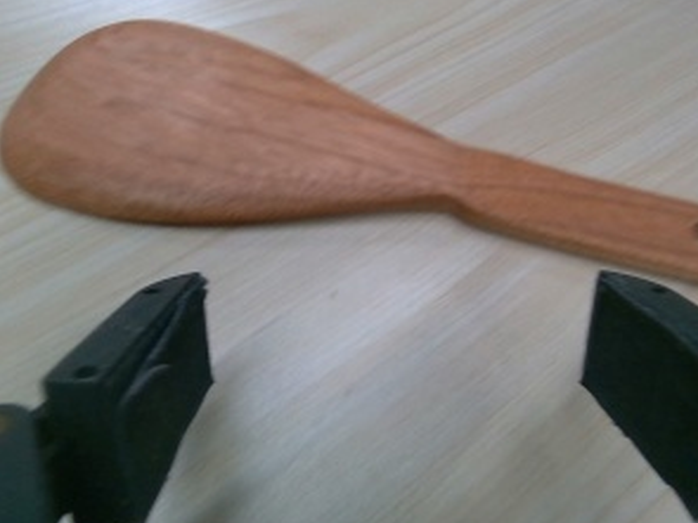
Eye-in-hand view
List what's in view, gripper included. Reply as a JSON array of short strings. ["wooden spatula", "two dark gripper fingers", "light wood-grain surface"]
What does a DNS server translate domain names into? IP addresses
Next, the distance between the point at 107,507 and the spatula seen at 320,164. 97 millimeters
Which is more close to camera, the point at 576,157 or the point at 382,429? The point at 382,429
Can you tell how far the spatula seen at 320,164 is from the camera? 139 millimeters
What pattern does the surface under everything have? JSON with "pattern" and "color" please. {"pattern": "streaky wood grain", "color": "pale beige"}
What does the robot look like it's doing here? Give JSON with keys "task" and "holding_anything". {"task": "possibly approaching a wooden utensil to pick it up", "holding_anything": false}
